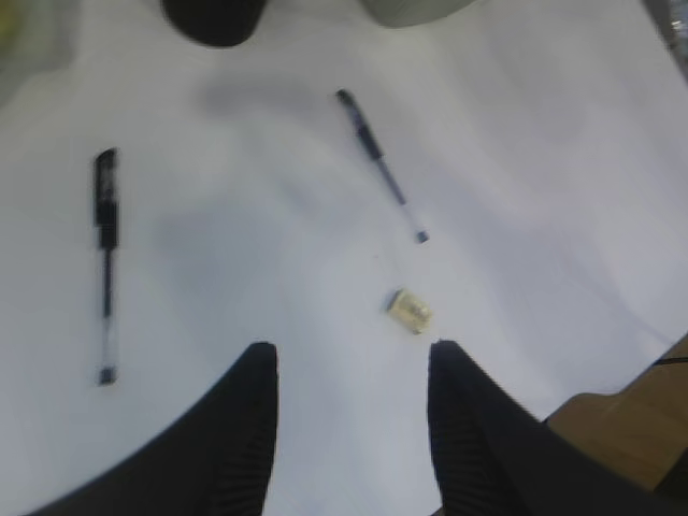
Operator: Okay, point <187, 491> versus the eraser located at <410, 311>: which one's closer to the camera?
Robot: Point <187, 491>
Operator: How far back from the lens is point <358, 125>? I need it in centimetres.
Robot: 45.5 centimetres
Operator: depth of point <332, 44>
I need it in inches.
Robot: 18.7 inches
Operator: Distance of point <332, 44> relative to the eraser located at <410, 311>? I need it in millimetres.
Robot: 246 millimetres
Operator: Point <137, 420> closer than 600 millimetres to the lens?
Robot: Yes
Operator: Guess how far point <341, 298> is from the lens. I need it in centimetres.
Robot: 40.3 centimetres
